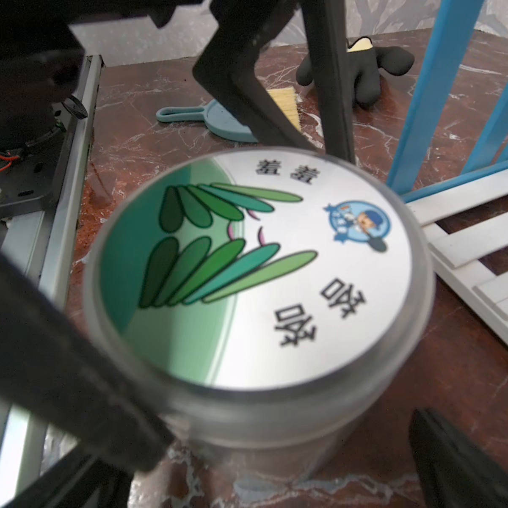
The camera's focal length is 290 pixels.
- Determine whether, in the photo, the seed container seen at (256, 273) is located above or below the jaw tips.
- above
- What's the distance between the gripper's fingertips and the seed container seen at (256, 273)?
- ~5.7 centimeters
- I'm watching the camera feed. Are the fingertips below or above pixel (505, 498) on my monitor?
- above
